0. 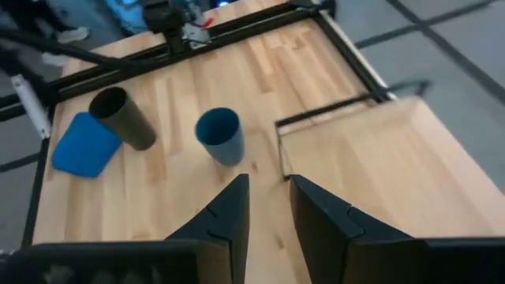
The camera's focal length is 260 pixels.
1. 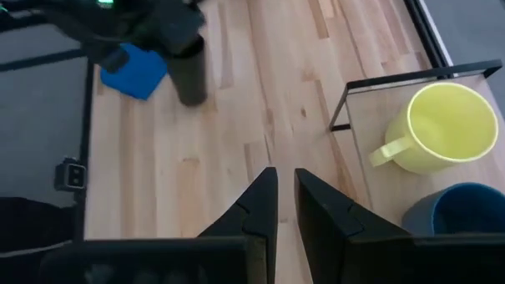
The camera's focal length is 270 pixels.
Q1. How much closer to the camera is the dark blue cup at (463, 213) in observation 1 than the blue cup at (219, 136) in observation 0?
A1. 8.6 in

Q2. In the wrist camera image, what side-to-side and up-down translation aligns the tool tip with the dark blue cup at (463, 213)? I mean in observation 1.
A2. right by 7.8 in / down by 4.8 in

